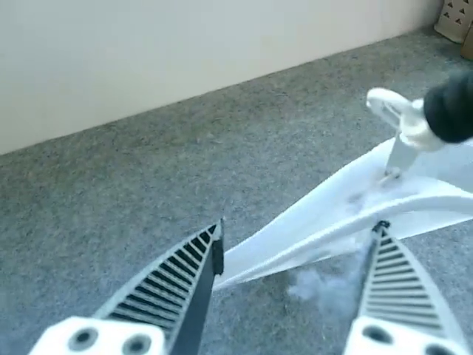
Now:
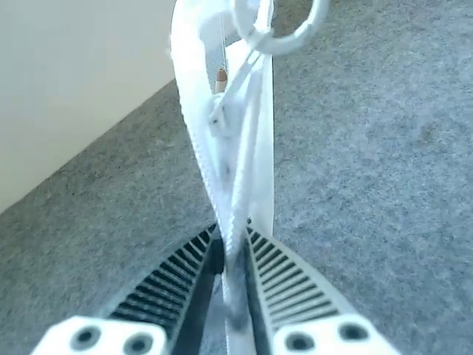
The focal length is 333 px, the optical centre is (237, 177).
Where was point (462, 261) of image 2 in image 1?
hidden
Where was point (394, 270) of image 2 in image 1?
hidden
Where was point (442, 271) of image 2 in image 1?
hidden
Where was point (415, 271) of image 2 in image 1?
hidden
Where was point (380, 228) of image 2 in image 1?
hidden
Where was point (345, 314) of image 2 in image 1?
on the gripper
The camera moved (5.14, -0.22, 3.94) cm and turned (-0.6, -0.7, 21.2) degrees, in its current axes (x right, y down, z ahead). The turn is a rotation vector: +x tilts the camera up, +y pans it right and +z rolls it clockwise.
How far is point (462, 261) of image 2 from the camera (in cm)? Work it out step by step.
Match in image 1: hidden, so can't triangulate
Estimated depth ≈ 29.7 cm
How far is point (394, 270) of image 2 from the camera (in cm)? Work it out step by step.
Match in image 1: hidden, so can't triangulate
Estimated depth ≈ 31.3 cm
